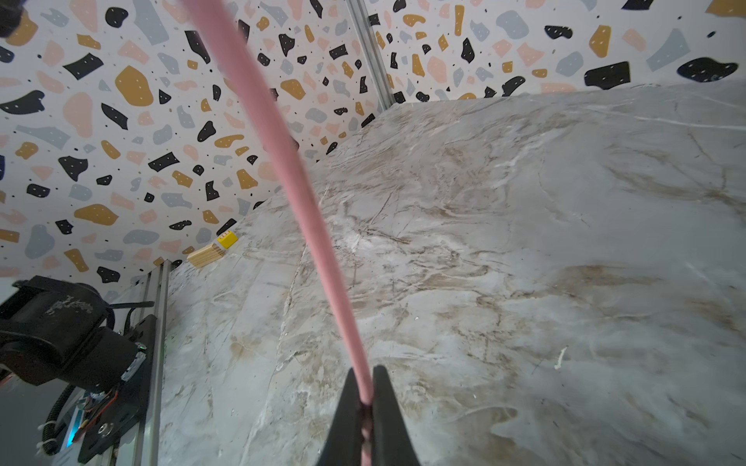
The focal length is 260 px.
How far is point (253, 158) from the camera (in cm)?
66.9
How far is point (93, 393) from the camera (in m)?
0.344
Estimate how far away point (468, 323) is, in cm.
22.5
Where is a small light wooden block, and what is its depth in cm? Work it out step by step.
Location: (211, 253)
Edges: (191, 262), (220, 248)
Size in the image = √((220 - 191)² + (262 - 248)²) = 32 px
Physical size ≈ 6.4 cm
Depth = focal length × physical size / size in the image = 260 × 6.4 / 32 = 52.0 cm
